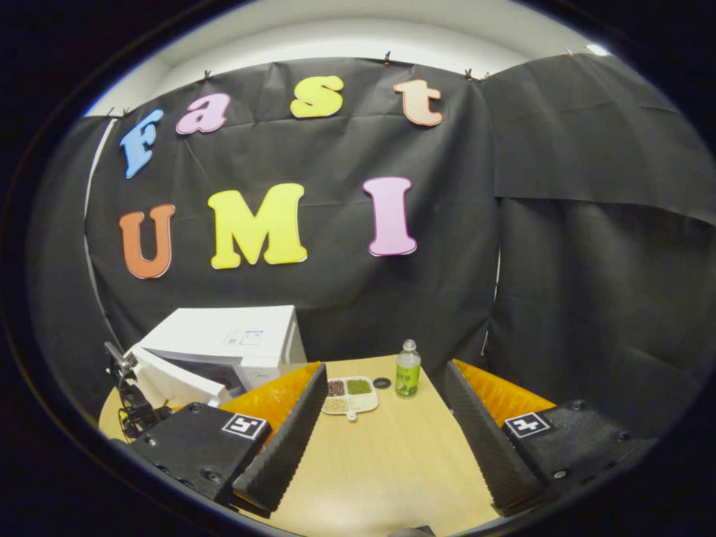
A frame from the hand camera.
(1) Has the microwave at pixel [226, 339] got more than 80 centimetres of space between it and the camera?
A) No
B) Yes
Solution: A) No
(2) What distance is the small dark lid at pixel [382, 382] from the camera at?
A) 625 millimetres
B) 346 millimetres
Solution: A) 625 millimetres
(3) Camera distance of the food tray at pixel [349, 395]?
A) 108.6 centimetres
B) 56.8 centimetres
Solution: B) 56.8 centimetres
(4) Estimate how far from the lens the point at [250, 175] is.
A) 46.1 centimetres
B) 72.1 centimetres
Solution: B) 72.1 centimetres
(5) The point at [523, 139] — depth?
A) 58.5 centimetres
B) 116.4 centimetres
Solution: A) 58.5 centimetres
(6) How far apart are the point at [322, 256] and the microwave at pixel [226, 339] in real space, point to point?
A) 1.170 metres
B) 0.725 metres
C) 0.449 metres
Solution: C) 0.449 metres
